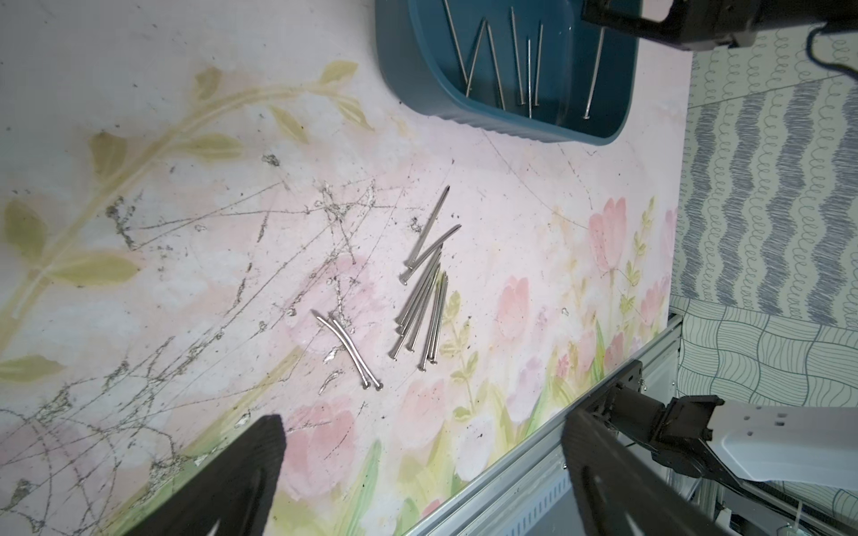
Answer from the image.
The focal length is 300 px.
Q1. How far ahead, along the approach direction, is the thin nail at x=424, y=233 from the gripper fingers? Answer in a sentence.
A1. In the gripper's forward direction, the gap from the tips to the thin nail at x=424, y=233 measures 6.8 in.

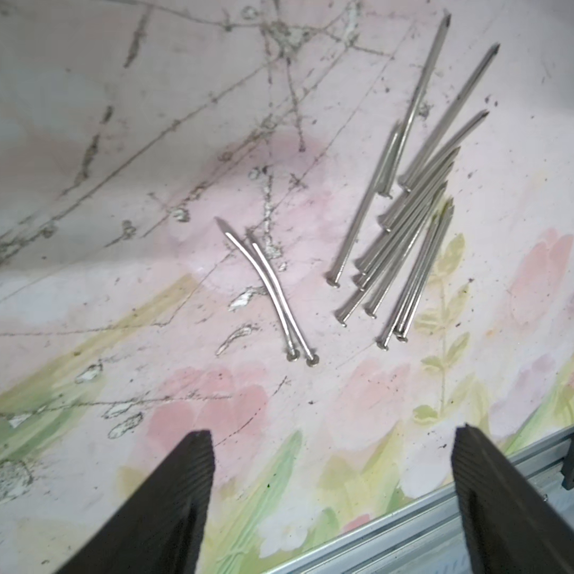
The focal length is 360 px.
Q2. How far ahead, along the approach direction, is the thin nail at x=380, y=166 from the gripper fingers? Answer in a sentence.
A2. In the gripper's forward direction, the gap from the tips to the thin nail at x=380, y=166 measures 3.8 in.

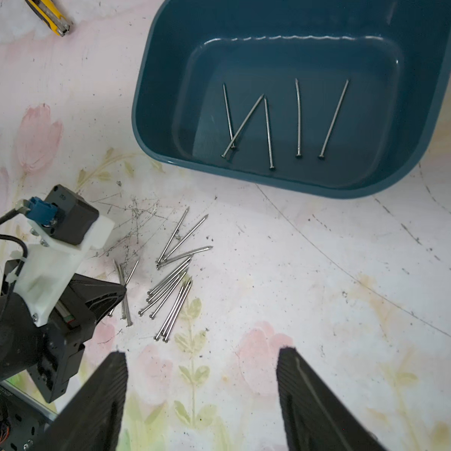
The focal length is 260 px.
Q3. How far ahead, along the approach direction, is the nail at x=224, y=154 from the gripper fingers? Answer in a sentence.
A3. In the gripper's forward direction, the gap from the tips to the nail at x=224, y=154 measures 8.4 in.

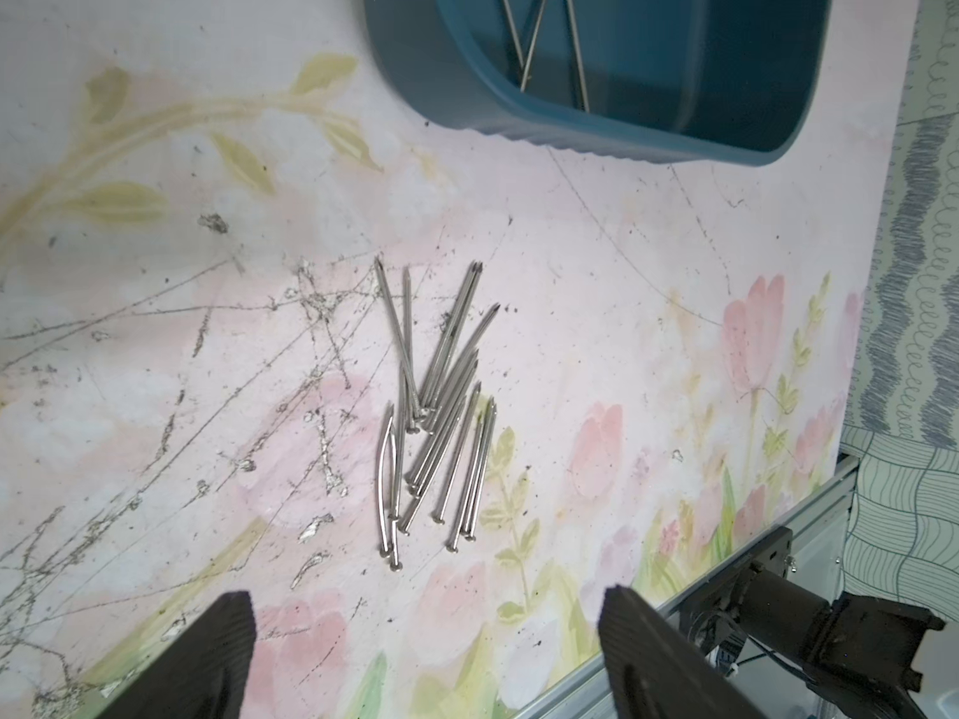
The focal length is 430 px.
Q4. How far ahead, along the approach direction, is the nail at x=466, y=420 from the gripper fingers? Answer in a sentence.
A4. In the gripper's forward direction, the gap from the tips to the nail at x=466, y=420 measures 5.3 in.

